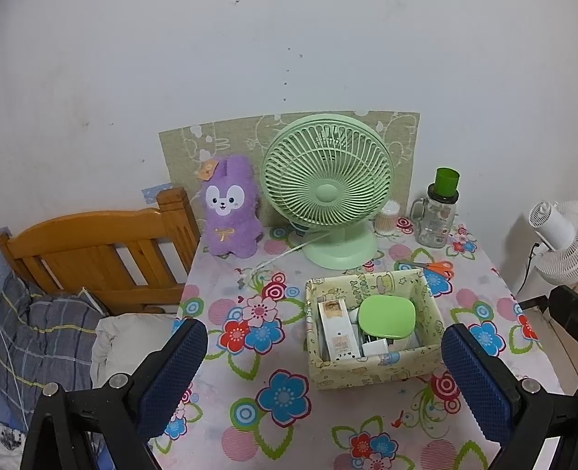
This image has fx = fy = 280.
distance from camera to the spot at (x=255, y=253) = 0.657 m
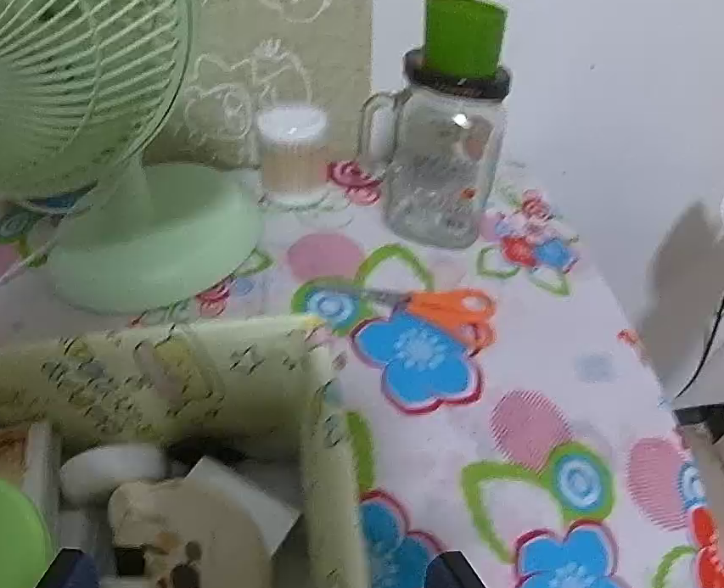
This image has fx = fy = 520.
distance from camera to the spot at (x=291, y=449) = 0.257 m
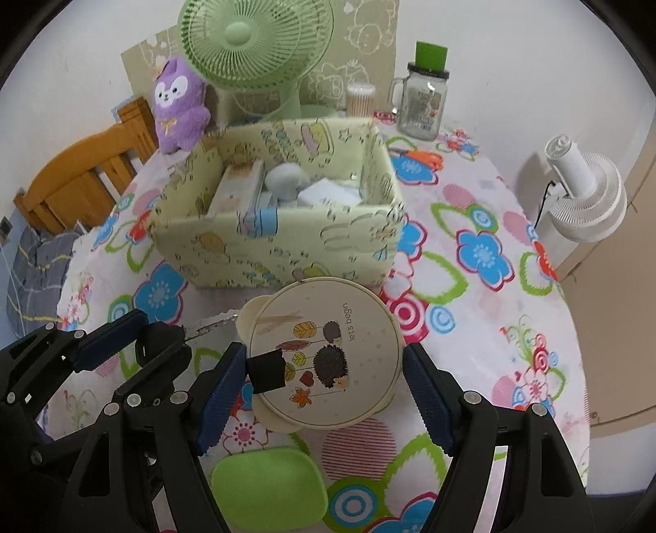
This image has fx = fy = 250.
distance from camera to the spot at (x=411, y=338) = 0.208 m
